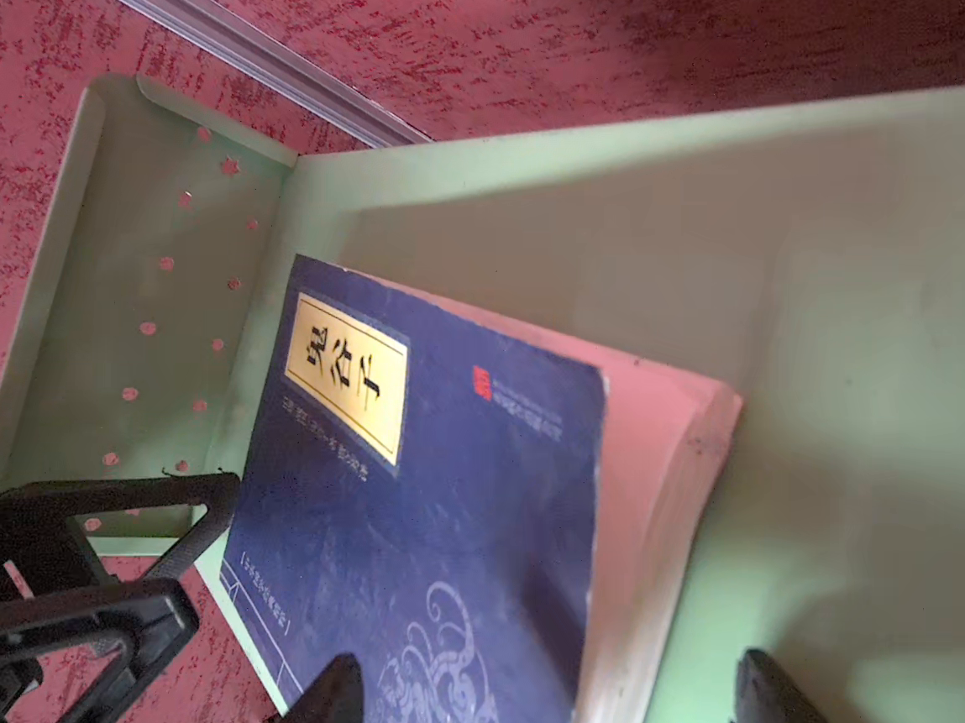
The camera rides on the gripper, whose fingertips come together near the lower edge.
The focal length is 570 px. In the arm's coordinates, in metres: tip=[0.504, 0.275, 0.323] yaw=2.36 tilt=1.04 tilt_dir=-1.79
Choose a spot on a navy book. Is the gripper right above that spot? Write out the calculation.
Navy book: pixel (411, 531)
Going straight down, the gripper lands at: (565, 686)
Error right in the picture ≈ -0.046 m
Error up in the picture ≈ 0.028 m
Picture right, in the arm's axes = (cos(yaw), sin(yaw)) = (cos(2.36), sin(2.36)) = (-0.710, 0.704)
Picture up, in the arm's axes = (-sin(yaw), cos(yaw)) = (-0.704, -0.710)
Move = error right * picture right + error up * picture up = -0.046 * (-0.710, 0.704) + 0.028 * (-0.704, -0.710) = (0.013, -0.052) m
Goal = tip + move = (0.504, 0.275) + (0.013, -0.052) = (0.517, 0.223) m
Distance to move = sqrt(0.013^2 + (-0.052)^2) = 0.054 m
Lined up (within 0.02 m)? 0.054 >= 0.02, so no
